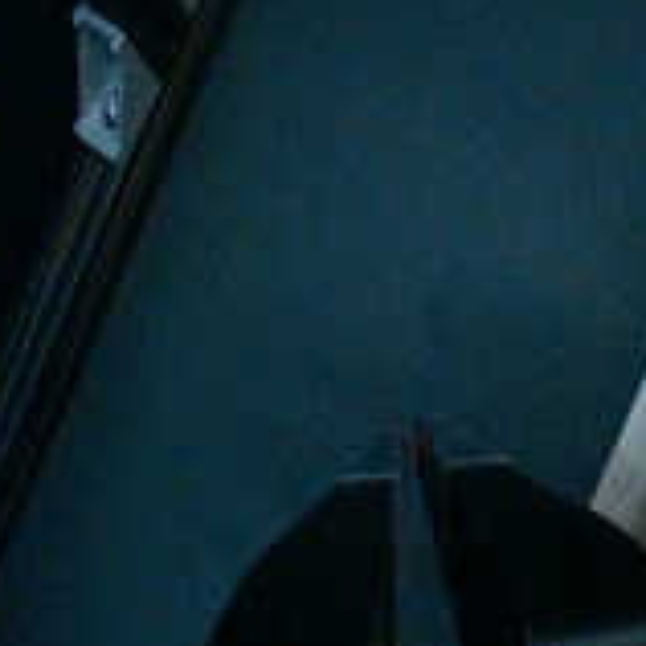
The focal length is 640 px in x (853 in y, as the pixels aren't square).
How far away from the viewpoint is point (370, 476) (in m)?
0.11

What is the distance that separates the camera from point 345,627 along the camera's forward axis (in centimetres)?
7.4

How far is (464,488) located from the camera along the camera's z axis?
4.15 inches

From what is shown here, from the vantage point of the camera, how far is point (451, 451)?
12.1 centimetres

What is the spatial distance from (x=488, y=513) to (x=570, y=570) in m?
0.02

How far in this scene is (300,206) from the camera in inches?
11.01

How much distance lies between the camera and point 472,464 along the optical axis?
114 millimetres

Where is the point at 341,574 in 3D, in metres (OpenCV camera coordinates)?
(0.003, 0.025, 0.085)

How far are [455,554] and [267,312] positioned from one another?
17.4cm

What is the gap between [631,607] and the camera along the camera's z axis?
69mm

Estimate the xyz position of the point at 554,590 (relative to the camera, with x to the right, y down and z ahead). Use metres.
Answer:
(0.028, 0.025, 0.075)

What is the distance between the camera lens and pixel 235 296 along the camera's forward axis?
28.2 cm

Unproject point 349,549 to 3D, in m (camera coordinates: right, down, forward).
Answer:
(0.004, 0.024, 0.091)

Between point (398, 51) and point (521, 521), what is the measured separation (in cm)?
21.8

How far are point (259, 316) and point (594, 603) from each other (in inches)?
8.53

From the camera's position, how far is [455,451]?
12.1 cm

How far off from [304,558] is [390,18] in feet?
0.76
